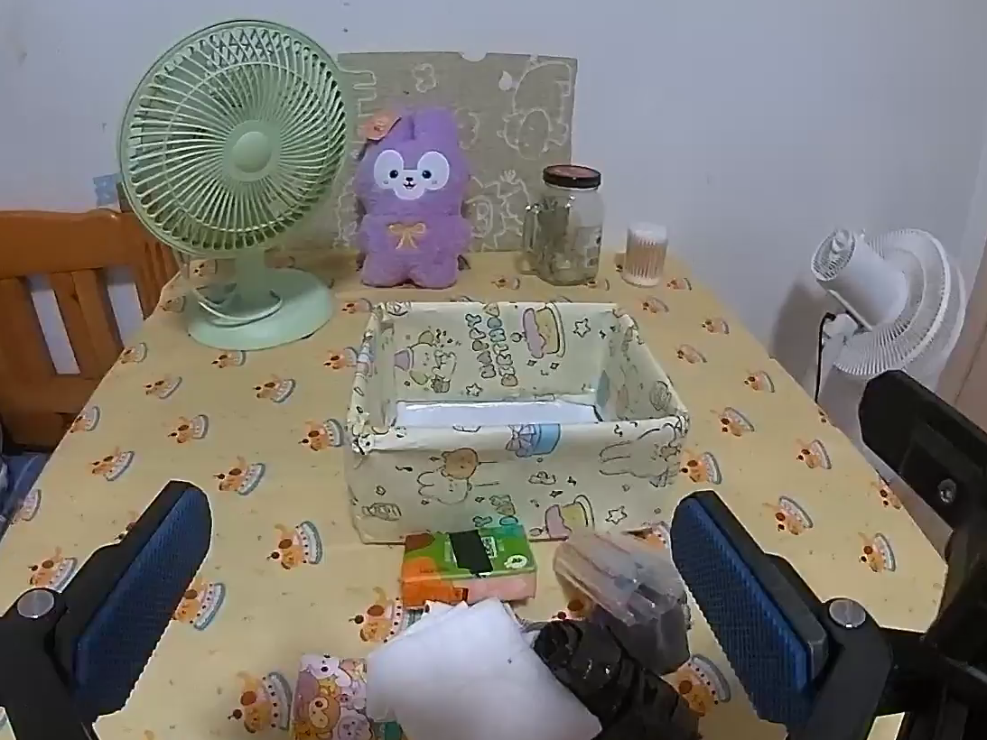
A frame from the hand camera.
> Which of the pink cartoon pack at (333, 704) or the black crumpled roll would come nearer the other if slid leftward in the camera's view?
the black crumpled roll
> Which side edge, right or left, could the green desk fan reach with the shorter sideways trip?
left
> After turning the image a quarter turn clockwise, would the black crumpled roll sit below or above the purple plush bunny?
below
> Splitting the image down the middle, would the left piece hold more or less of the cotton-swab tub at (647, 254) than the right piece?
less
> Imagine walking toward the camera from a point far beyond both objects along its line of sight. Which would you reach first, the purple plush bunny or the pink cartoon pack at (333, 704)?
the purple plush bunny
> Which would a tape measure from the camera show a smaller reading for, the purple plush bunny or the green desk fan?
the green desk fan
